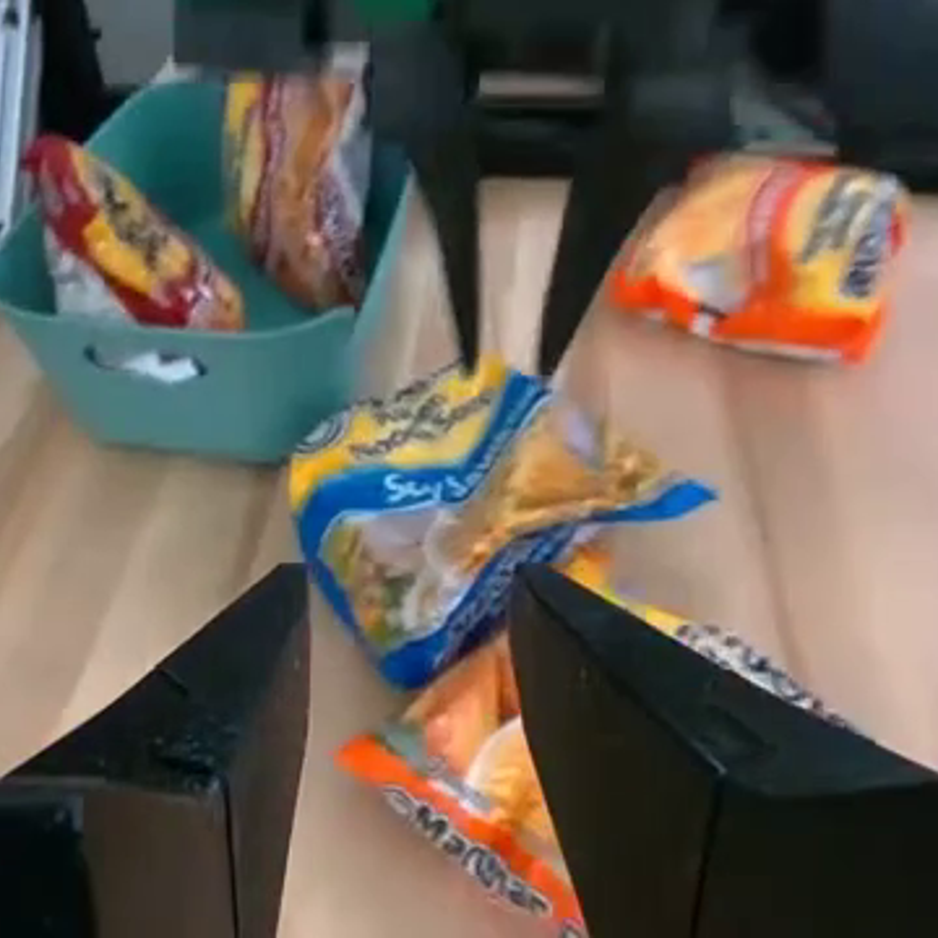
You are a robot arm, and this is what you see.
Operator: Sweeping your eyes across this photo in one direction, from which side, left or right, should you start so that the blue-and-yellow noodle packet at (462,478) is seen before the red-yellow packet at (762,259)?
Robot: left
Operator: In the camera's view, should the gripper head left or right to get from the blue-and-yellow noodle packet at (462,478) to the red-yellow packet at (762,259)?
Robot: right
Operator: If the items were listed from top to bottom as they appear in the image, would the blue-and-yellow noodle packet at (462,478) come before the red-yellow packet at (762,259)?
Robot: no
